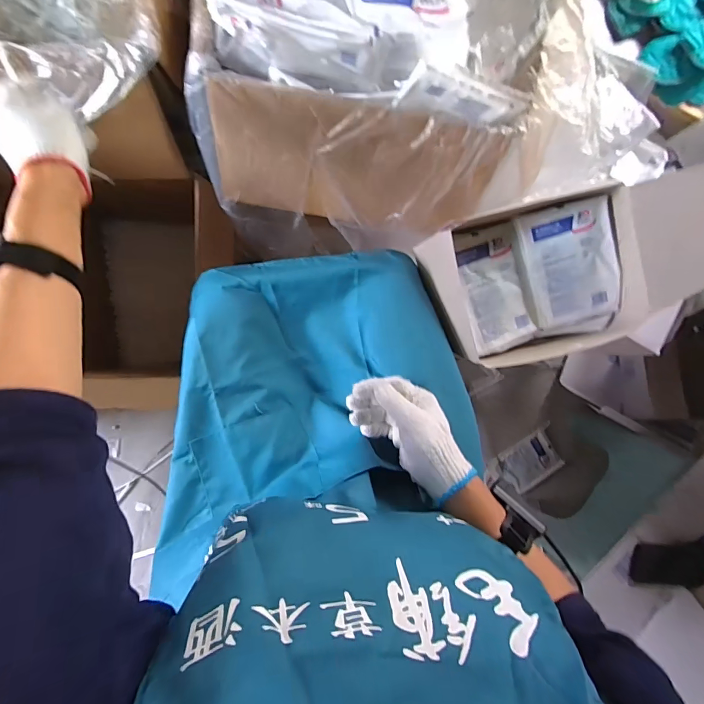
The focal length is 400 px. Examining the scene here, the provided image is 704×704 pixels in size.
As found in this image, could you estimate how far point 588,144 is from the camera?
1.951 feet

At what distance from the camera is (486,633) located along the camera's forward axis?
0.820ft

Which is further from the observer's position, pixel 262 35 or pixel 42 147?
pixel 262 35

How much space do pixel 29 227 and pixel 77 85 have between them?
0.30 m

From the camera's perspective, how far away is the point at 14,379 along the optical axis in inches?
11.02

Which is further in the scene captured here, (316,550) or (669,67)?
(669,67)

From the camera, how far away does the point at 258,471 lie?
519 millimetres

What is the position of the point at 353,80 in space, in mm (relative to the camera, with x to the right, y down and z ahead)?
(2, -342, 505)

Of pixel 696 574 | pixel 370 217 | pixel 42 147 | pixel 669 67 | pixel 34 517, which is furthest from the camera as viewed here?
pixel 669 67

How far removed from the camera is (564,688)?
21.8 cm

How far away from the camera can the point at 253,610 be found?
0.24 meters

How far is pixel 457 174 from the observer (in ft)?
1.86

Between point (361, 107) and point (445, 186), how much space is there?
16.3 centimetres

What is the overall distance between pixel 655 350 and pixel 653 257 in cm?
29.6

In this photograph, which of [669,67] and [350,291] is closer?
[350,291]

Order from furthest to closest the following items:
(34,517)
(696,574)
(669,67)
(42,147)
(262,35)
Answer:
(669,67) > (696,574) > (262,35) > (42,147) > (34,517)

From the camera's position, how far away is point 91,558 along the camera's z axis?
0.25m

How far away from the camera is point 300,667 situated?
20.7cm

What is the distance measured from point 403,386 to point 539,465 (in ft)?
2.79

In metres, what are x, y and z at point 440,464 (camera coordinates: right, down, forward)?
(0.094, 0.119, 0.426)

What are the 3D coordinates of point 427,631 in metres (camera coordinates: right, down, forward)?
(0.047, 0.174, 0.250)

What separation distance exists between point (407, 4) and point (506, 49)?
17.8 centimetres

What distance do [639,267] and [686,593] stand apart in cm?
70.6
